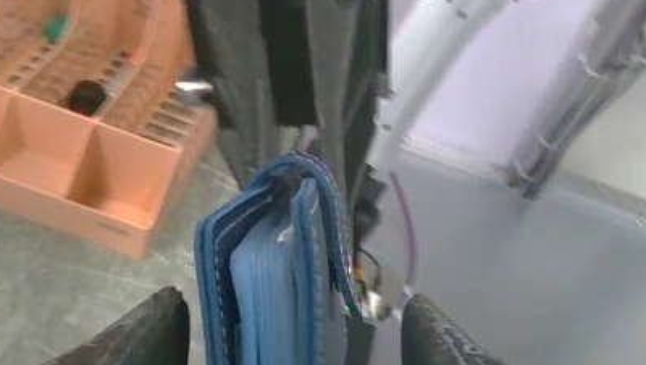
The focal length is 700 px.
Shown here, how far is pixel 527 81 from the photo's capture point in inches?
34.32

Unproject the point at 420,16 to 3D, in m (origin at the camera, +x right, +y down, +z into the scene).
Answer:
(0.079, -0.134, 0.574)

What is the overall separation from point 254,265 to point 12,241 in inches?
22.42

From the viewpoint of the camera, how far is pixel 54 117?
0.646m

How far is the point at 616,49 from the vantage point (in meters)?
0.783

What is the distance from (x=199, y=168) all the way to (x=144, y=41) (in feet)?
0.691

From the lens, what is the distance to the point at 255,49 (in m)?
0.209

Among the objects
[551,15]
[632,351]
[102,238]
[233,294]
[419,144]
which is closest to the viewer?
[233,294]

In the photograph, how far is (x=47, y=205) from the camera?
633 mm

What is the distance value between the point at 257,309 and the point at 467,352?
0.131 feet

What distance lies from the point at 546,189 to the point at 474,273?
0.229 m

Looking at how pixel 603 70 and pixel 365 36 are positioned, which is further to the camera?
pixel 603 70

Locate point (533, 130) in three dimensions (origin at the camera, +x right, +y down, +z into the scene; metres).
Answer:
(0.270, -0.066, 0.896)

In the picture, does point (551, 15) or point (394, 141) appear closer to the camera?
point (394, 141)

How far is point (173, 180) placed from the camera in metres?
0.663

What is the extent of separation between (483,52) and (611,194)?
0.305 m

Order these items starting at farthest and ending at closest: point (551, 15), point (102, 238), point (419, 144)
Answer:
point (419, 144)
point (551, 15)
point (102, 238)

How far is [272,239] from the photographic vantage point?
0.428 feet

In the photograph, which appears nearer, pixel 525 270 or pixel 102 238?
pixel 102 238

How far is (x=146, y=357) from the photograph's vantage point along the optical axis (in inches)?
4.14

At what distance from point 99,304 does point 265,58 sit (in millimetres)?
452

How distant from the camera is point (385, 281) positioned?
2.369ft

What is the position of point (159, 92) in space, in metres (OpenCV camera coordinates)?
(-0.193, -0.105, 0.830)
